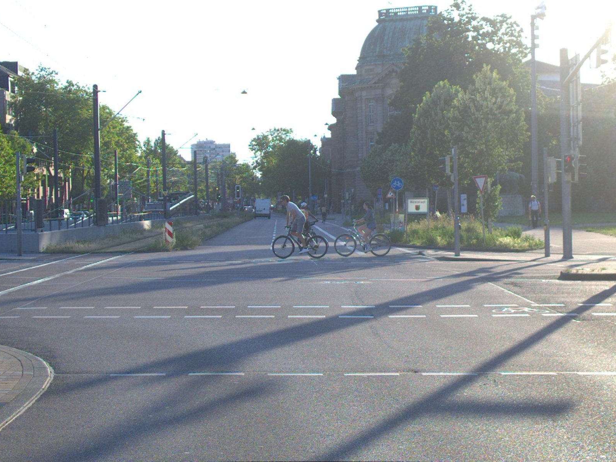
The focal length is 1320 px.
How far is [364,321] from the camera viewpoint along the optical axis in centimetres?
1765

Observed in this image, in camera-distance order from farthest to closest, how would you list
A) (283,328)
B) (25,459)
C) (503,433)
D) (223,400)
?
(283,328) → (223,400) → (503,433) → (25,459)

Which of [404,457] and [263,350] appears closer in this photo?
[404,457]

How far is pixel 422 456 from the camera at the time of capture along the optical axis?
8.17 m

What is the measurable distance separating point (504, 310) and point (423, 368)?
22.2 feet

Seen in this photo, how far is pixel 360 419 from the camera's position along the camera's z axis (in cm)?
954

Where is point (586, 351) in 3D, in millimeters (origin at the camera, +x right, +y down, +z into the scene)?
(3004, 1291, 14251)

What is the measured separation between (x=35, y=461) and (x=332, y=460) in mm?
1781

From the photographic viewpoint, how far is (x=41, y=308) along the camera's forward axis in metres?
20.0

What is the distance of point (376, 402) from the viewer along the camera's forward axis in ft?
34.3

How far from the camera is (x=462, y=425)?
9.25 meters

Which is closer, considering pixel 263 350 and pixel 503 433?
pixel 503 433

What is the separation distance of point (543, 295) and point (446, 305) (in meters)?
2.95

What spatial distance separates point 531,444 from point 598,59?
29131mm

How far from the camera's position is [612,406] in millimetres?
10144

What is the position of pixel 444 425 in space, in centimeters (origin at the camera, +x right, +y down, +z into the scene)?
(96, 136, 927)

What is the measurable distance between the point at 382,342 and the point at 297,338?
1.00 m

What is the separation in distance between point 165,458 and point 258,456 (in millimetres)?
569

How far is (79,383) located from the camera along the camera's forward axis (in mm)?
11665

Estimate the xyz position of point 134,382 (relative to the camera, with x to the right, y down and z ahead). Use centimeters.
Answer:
(-151, 132, 1149)

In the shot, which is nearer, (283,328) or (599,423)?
(599,423)

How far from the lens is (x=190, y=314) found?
18677 mm

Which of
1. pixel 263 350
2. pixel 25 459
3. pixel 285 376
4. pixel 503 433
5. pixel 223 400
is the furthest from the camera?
pixel 263 350
